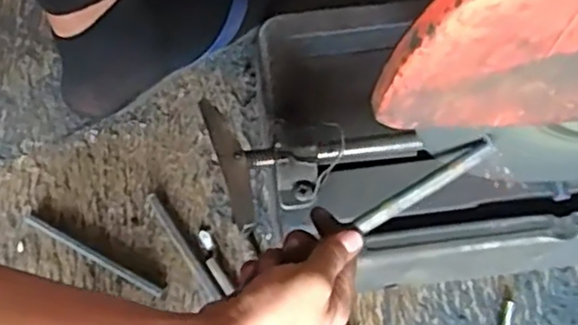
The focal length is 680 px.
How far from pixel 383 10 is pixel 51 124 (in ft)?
1.138

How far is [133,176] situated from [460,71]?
0.418m

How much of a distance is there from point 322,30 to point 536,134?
0.852 feet

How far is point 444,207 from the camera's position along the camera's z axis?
1.899 ft

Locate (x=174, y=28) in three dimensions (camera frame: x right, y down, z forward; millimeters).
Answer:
(-109, -126, 649)

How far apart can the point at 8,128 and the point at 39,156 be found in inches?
1.83

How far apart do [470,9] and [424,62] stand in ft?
0.120

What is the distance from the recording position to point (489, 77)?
32.6cm

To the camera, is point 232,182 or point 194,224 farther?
point 194,224

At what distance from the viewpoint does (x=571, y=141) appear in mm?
465

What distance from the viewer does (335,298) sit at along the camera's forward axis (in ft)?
1.386

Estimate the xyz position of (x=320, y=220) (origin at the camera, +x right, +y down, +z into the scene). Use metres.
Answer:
(0.022, 0.040, 0.460)

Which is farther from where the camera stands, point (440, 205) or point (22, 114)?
point (22, 114)

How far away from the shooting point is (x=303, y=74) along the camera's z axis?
632 mm

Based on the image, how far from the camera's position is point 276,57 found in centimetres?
64.3

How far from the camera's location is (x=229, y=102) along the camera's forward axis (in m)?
0.697

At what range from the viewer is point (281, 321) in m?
0.385

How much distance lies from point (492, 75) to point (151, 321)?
216mm

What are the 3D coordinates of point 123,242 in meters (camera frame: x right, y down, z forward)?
(-0.157, 0.076, 0.637)

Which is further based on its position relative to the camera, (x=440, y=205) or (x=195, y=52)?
(x=195, y=52)

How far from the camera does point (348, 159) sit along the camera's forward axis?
56.7 centimetres
